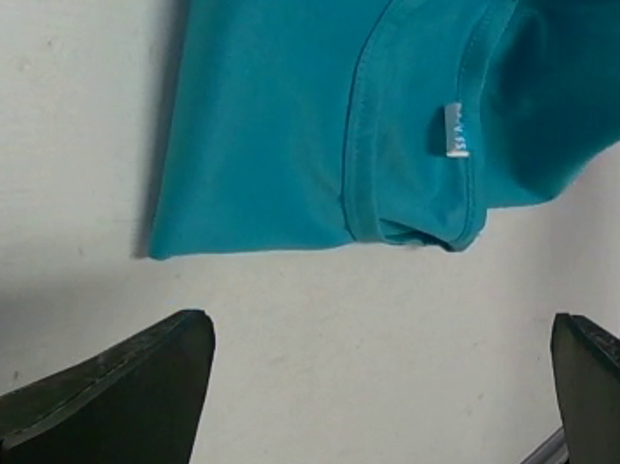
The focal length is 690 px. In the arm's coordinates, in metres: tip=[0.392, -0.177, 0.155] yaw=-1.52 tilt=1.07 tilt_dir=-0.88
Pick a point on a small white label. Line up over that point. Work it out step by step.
Small white label: at (454, 112)
Spot straight below the gripper: (46, 226)
Gap right in the picture ≈ 0.186 m
Gap up in the picture ≈ 0.019 m
Picture right, in the arm's axes = (cos(yaw), sin(yaw)) = (cos(-1.52), sin(-1.52)) = (0.051, -0.999)
Picture up, in the arm's axes = (-sin(yaw), cos(yaw)) = (0.999, 0.051)
Move = gap right · picture right + gap up · picture up = 0.186 · (0.051, -0.999) + 0.019 · (0.999, 0.051) = (0.028, -0.185) m
Target = tip + move = (0.392, -0.177) + (0.028, -0.185) = (0.420, -0.362) m
Distance to move = √(0.028² + (-0.185)²) = 0.187 m
Lined up already (within 0.02 m)? 0.187 ≥ 0.02, so no
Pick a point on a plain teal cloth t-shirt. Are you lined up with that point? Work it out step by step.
Plain teal cloth t-shirt: at (394, 16)
Spot straight below the gripper: (46, 226)
Gap right in the picture ≈ 0.140 m
Gap up in the picture ≈ 0.064 m
Picture right, in the arm's axes = (cos(yaw), sin(yaw)) = (cos(-1.52), sin(-1.52)) = (0.051, -0.999)
Picture up, in the arm's axes = (-sin(yaw), cos(yaw)) = (0.999, 0.051)
Move = gap right · picture right + gap up · picture up = 0.140 · (0.051, -0.999) + 0.064 · (0.999, 0.051) = (0.071, -0.137) m
Target = tip + move = (0.392, -0.177) + (0.071, -0.137) = (0.463, -0.314) m
Distance to move = √(0.071² + (-0.137)²) = 0.154 m
Lined up (within 0.02 m)? 0.154 ≥ 0.02, so no
